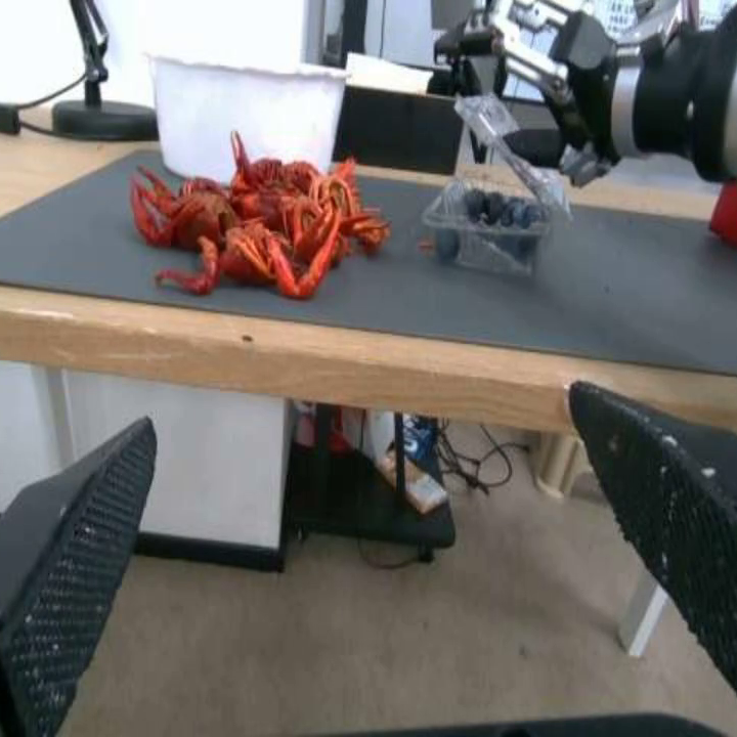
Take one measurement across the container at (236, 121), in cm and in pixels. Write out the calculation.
True size ≈ 18.7 cm
Endpoints: (156, 117), (336, 126)
Size in pixels = sqrt((336 - 156)^2 + (126 - 117)^2) = 180 px
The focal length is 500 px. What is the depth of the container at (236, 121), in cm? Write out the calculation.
Distance = focal length * true size / size in pixels = 500 * 18.7 / 180 = 51.9 cm
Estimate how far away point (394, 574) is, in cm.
122.1
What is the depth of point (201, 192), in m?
0.344
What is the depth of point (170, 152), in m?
0.521
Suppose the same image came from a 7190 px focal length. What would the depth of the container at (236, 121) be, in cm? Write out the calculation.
Distance = focal length * true size / size in pixels = 7190 * 18.7 / 180 = 747.0 cm
